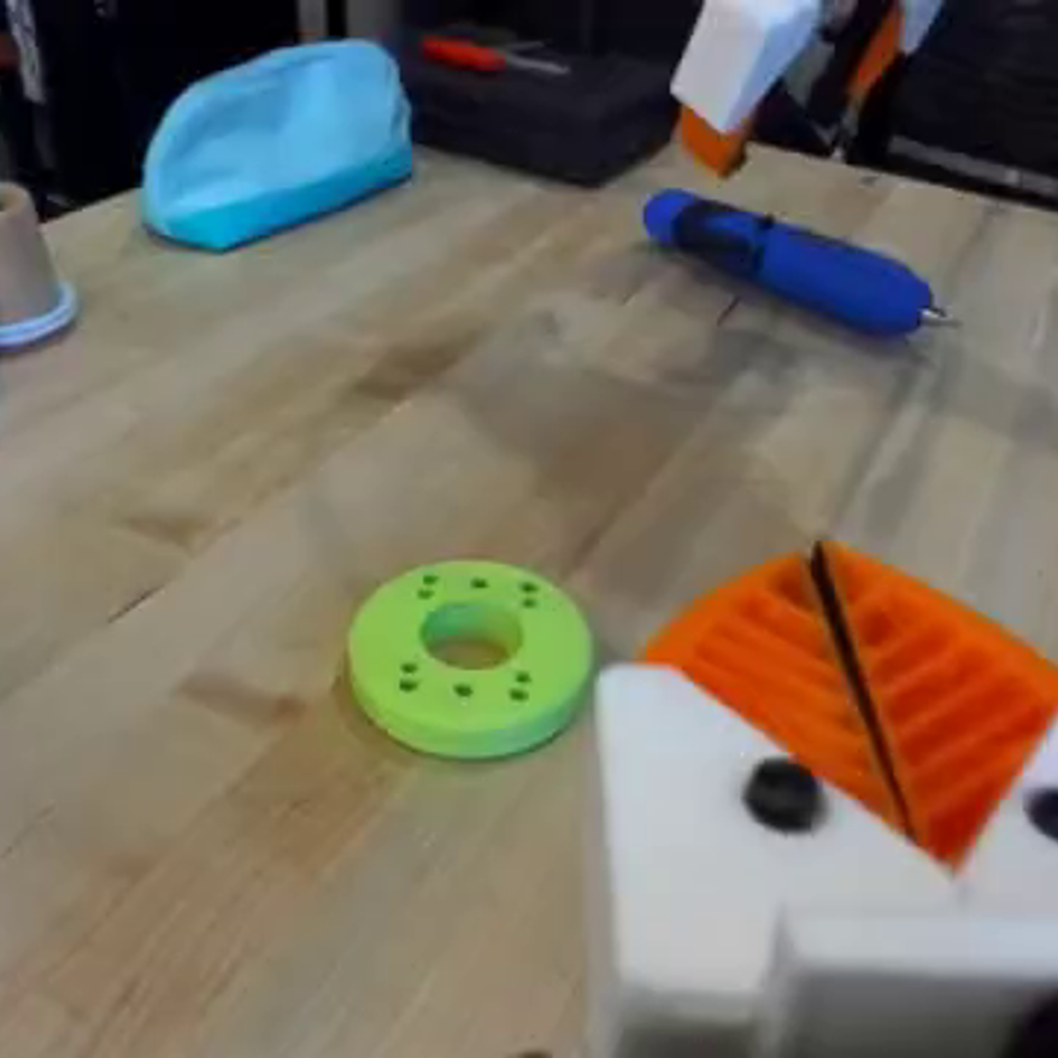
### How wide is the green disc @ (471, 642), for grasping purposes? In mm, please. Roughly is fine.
84mm

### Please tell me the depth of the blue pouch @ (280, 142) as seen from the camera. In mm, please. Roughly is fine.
700mm

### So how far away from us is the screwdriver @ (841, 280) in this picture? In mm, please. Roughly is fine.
638mm

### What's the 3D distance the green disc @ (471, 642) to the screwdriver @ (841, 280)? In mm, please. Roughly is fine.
364mm

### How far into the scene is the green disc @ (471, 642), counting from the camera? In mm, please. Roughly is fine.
408mm

